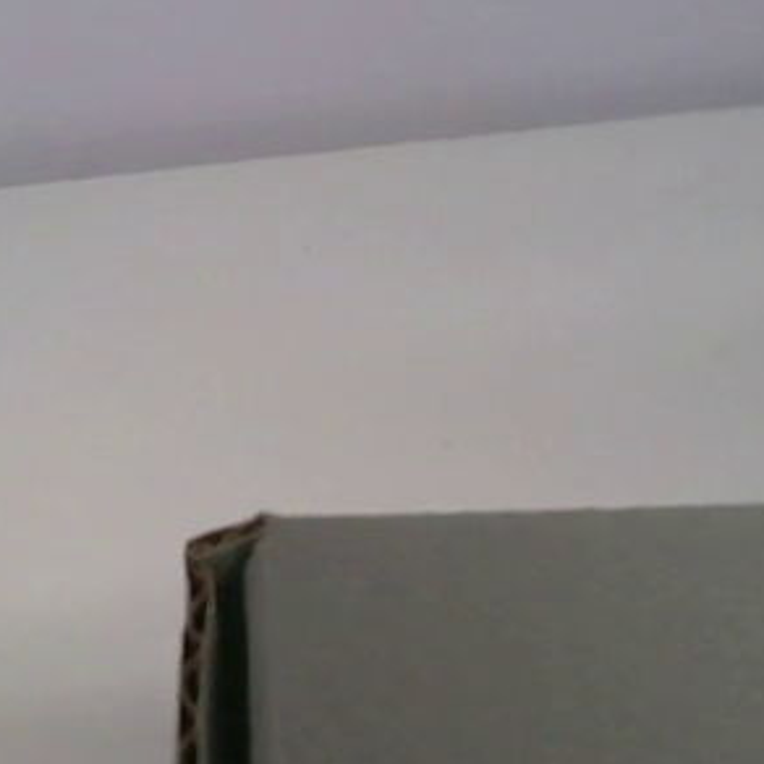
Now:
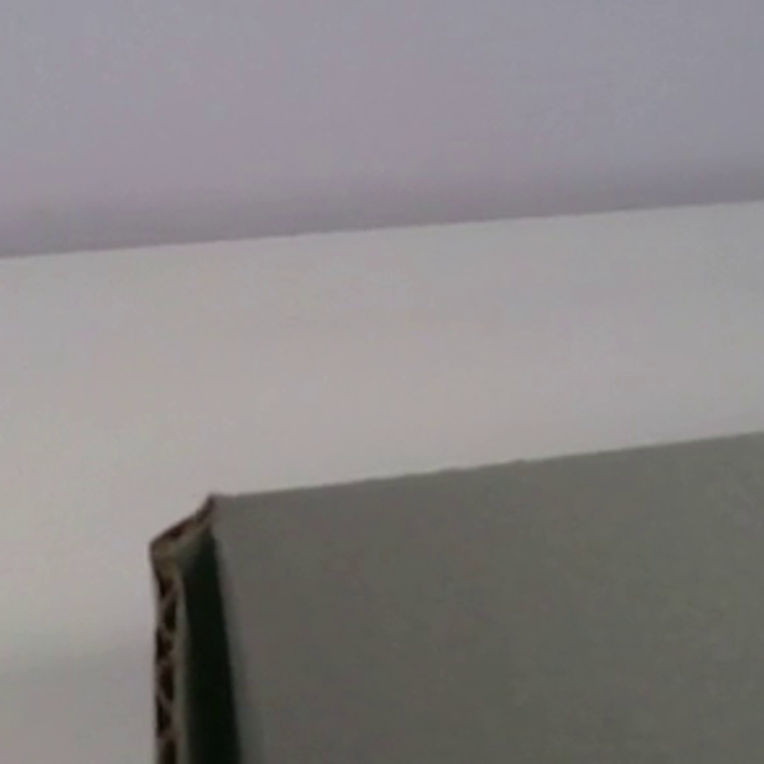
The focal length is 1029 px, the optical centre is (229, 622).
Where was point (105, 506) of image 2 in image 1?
[35, 456]
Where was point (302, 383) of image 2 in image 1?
[259, 315]
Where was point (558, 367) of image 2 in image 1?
[546, 287]
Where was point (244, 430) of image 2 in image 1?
[195, 367]
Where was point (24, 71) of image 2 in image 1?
out of view
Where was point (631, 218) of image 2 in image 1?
[616, 133]
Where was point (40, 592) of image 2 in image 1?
out of view
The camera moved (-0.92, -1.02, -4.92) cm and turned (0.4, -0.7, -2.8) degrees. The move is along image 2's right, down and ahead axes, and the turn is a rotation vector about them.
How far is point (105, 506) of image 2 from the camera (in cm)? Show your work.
In image 1: (35, 456)
Lens distortion: small
With the camera's turn undone = (35, 456) rotated by (-0.4, 0.7, 2.8) degrees = (56, 455)
Disparity in y = 455 - 506 = -51 px
Pixels from centre = 455 - 622 = -167 px
Depth = (focal length × move down - pixels from centre × move ahead) / disparity = (1029 × (-1.02) - (-167) × (-4.92)) / (-51) = (-1049.58 - 821.64) / (-51) = -1871.22 / (-51) = 36.7 cm
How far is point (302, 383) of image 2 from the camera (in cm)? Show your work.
In image 1: (259, 315)
Lens distortion: small
With the camera's turn undone = (259, 315) rotated by (-0.4, 0.7, 2.8) degrees = (286, 325)
Disparity in y = 325 - 383 = -58 px
Pixels from centre = 325 - 622 = -297 px
Depth = (focal length × move down - pixels from centre × move ahead) / disparity = (1029 × (-1.02) - (-297) × (-4.92)) / (-58) = (-1049.58 - 1461.24) / (-58) = -2510.82 / (-58) = 43.3 cm
